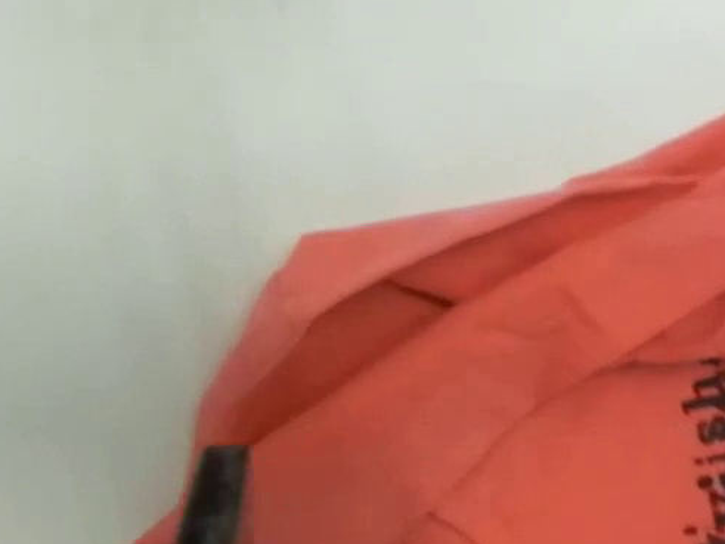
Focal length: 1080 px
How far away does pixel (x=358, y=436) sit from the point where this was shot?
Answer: 36 cm
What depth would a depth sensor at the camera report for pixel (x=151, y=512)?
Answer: 39 cm
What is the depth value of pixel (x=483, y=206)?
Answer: 35 cm
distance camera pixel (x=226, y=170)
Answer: 37 cm
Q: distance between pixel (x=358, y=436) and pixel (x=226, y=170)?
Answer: 10 cm
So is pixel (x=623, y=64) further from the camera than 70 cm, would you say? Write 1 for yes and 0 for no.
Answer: 0
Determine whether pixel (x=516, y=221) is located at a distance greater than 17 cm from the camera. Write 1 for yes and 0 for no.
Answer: 1
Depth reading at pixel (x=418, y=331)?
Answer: 37 cm
